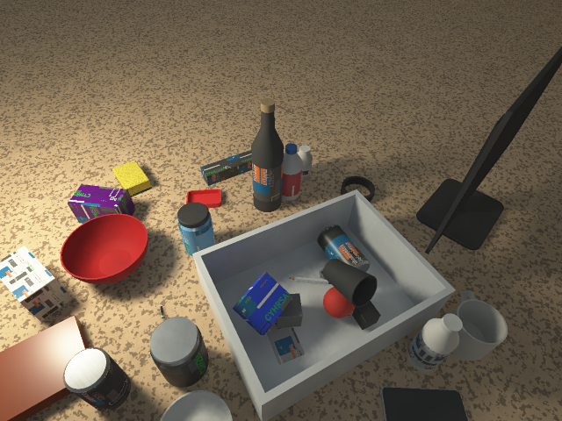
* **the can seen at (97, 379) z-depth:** 511 mm.
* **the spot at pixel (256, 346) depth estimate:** 670 mm.
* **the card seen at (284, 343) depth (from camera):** 674 mm.
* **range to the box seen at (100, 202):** 817 mm.
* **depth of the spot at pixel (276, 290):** 655 mm.
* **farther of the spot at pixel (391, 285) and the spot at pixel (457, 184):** The spot at pixel (457, 184).
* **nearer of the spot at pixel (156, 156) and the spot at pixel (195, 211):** The spot at pixel (195, 211).
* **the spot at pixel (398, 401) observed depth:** 607 mm.
